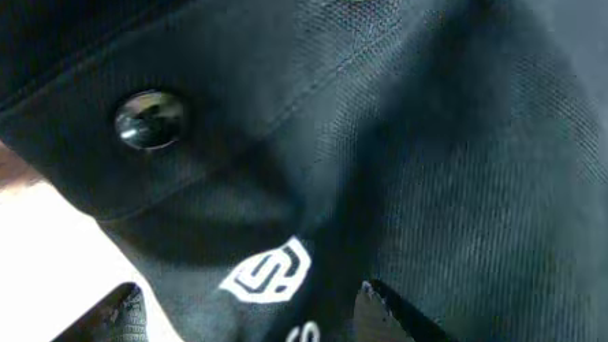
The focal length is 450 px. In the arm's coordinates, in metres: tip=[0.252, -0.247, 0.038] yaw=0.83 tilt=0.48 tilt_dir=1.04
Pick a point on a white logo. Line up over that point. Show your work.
White logo: pixel (269, 270)
Where the gripper would land: (235, 288)
Gap right in the picture ≈ 0.008 m
Gap up in the picture ≈ 0.003 m
Picture right, in the arm's axes = (cos(yaw), sin(yaw)) = (cos(0.83), sin(0.83)) = (0.675, 0.738)
Picture up, in the arm's axes = (-sin(yaw), cos(yaw)) = (-0.738, 0.675)
Move = gap right · picture right + gap up · picture up = 0.008 · (0.675, 0.738) + 0.003 · (-0.738, 0.675) = (0.003, 0.008) m
New position = tip + move = (0.252, -0.247) + (0.003, 0.008) = (0.255, -0.239) m
Distance to move = √(0.003² + 0.008²) = 0.009 m
Lined up to begin with (within 0.02 m)? 0.009 < 0.02, so yes
